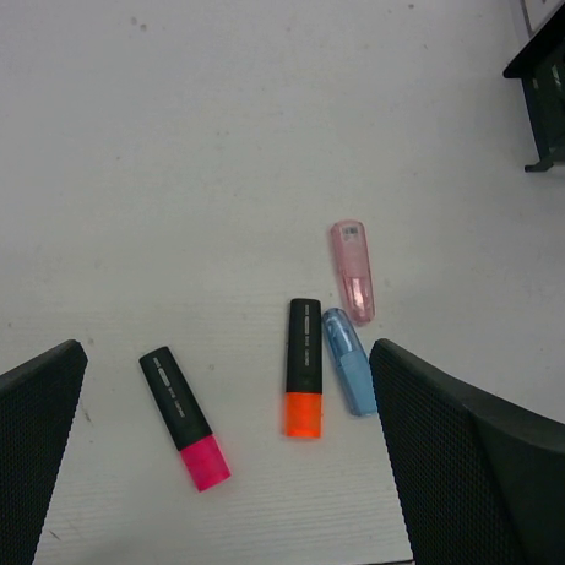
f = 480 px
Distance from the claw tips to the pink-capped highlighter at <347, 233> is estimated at 26.6 cm.
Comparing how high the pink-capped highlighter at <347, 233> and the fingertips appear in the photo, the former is higher.
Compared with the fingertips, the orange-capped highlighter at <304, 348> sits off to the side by 5.2 cm to the right.
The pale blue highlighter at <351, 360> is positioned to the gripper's right.
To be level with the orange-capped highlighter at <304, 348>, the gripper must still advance 13.0 cm.
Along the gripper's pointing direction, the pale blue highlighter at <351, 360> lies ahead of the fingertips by 12.5 cm.
